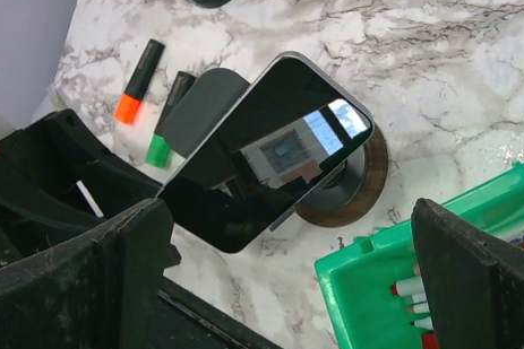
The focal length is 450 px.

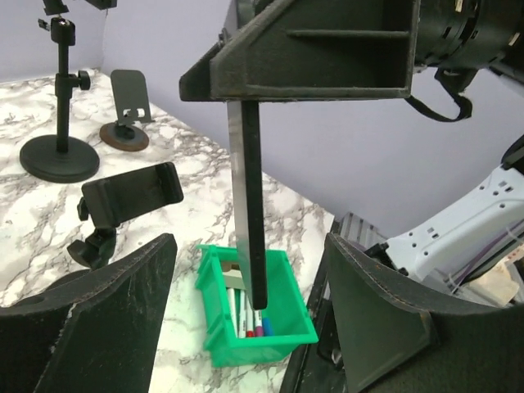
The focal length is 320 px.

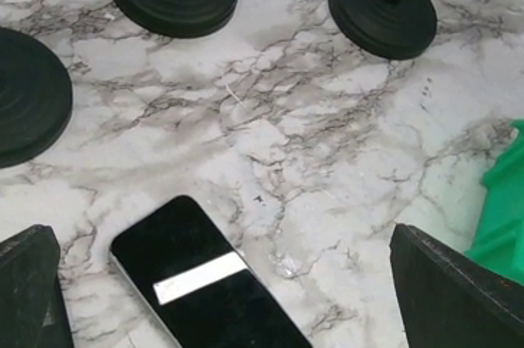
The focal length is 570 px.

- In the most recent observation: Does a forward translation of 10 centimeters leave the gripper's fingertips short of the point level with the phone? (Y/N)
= N
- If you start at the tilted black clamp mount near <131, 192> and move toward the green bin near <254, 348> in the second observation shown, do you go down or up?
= down
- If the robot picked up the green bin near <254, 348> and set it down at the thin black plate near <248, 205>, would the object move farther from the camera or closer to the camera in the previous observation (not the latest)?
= closer
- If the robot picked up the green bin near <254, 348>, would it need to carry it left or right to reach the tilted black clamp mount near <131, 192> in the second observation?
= left
